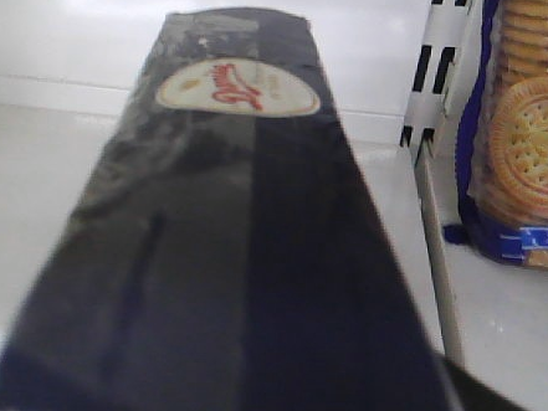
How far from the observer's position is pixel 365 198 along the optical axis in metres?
0.09

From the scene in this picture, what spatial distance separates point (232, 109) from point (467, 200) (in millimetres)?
202

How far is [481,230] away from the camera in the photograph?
27.8 cm

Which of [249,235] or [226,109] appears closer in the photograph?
[249,235]

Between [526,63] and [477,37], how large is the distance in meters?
0.07

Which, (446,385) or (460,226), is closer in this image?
(446,385)

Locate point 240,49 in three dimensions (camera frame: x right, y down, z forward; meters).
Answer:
(-0.007, -0.035, 0.137)

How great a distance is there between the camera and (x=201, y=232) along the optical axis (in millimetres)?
74

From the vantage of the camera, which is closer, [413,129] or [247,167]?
[247,167]

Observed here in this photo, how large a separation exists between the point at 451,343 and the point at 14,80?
28.3cm

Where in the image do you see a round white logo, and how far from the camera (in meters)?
(236, 86), 0.116 meters

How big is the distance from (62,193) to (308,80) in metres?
0.22

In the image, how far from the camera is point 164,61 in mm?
129

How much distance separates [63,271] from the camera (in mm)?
67

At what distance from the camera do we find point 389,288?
0.07m

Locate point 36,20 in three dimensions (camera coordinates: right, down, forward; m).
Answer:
(-0.135, -0.106, 0.337)

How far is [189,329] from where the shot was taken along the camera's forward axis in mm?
62

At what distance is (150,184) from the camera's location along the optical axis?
0.272 feet
